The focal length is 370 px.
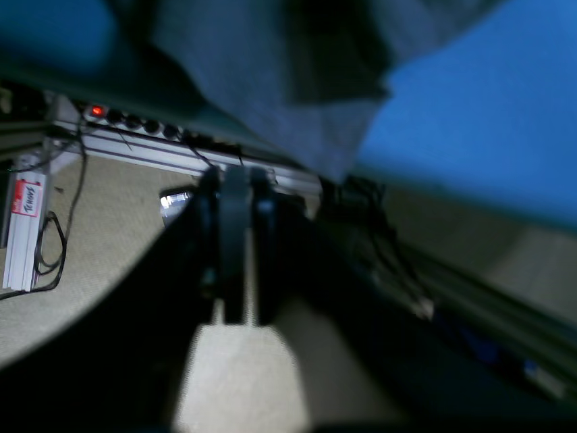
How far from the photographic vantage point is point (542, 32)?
0.207 m

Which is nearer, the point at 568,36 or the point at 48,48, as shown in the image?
the point at 48,48

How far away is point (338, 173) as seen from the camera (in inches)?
7.32

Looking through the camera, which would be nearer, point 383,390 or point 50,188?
point 383,390

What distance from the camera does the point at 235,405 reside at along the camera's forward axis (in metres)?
1.069

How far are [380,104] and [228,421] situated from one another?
1.133 meters

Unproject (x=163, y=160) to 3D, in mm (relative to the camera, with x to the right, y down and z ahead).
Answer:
(-278, -124, 791)

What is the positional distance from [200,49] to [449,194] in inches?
6.28

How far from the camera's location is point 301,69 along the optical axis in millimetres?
166

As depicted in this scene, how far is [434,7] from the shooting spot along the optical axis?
0.582 feet

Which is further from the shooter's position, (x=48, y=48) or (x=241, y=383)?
(x=241, y=383)

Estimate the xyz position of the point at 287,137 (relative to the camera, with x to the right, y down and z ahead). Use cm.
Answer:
(-0.1, -3.6, 16.8)

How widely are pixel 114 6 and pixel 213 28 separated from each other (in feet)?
0.135

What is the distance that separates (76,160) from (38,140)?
0.198m

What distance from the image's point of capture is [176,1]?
0.432ft

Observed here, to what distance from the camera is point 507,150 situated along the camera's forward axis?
0.224m

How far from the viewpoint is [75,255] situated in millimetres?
861
